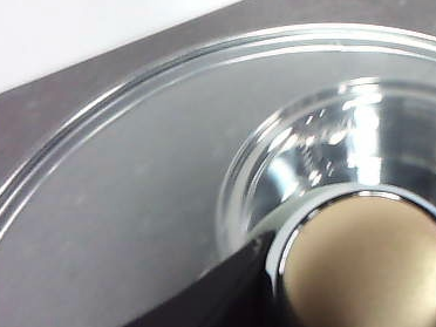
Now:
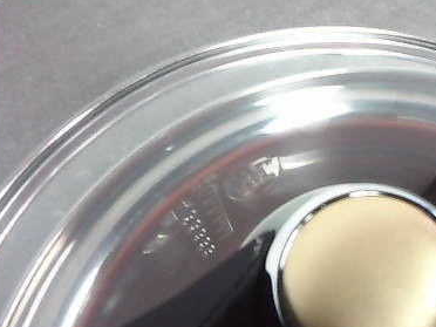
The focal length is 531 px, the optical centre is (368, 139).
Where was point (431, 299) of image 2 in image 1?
moved
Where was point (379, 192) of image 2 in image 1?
moved
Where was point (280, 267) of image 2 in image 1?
moved
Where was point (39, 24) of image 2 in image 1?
[203, 42]
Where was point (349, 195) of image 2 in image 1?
moved
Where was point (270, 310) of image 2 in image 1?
on the gripper
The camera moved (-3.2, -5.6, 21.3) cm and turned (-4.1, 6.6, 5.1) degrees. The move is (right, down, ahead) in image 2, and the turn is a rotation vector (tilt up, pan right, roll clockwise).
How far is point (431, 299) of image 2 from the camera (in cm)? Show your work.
Same point in image 1: it moved, so can't triangulate
Depth by eye: about 10.7 cm
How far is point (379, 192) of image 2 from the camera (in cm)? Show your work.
Same point in image 1: it moved, so can't triangulate
Depth by eye: about 11.8 cm
